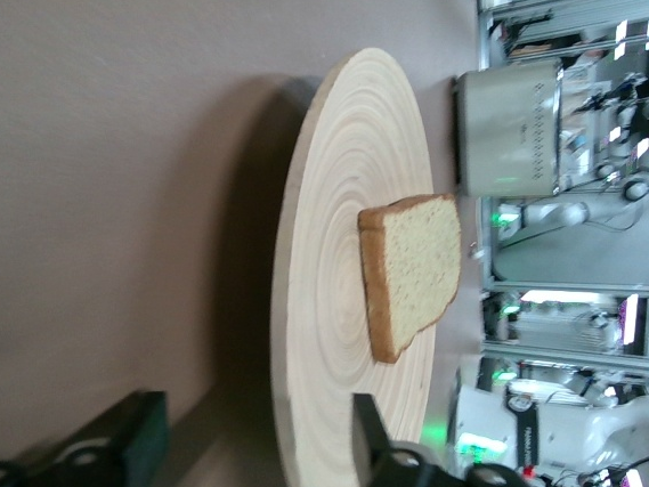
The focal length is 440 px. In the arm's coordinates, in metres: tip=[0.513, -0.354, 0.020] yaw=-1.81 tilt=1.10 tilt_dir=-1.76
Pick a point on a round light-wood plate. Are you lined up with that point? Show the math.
Round light-wood plate: at (360, 153)
Where the gripper would land if lowered straight down: (259, 411)
Offset right in the image ≈ 0.141 m
Offset up in the image ≈ 0.115 m
Image right, in the arm's axes = (cos(yaw), sin(yaw)) = (cos(-1.81), sin(-1.81)) = (-0.237, -0.972)
Image up, in the arm's axes = (-sin(yaw), cos(yaw)) = (0.972, -0.237)
Move = offset right · image right + offset up · image up = 0.141 · (-0.237, -0.972) + 0.115 · (0.972, -0.237) = (0.078, -0.164) m
Target = tip + move = (0.513, -0.354) + (0.078, -0.164) = (0.591, -0.518) m
Distance to move = √(0.078² + (-0.164)²) = 0.182 m
Lined up (within 0.02 m)? 0.182 ≥ 0.02, so no
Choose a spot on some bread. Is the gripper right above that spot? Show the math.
Bread: at (412, 236)
Where the gripper would land if lowered straight down: (259, 411)
Offset right in the image ≈ 0.203 m
Offset up in the image ≈ 0.059 m
Image right, in the arm's axes = (cos(yaw), sin(yaw)) = (cos(-1.81), sin(-1.81)) = (-0.237, -0.972)
Image up, in the arm's axes = (-sin(yaw), cos(yaw)) = (0.972, -0.237)
Move = offset right · image right + offset up · image up = 0.203 · (-0.237, -0.972) + 0.059 · (0.972, -0.237) = (0.009, -0.211) m
Target = tip + move = (0.513, -0.354) + (0.009, -0.211) = (0.522, -0.565) m
Distance to move = √(0.009² + (-0.211)²) = 0.211 m
Lined up (within 0.02 m)? 0.211 ≥ 0.02, so no
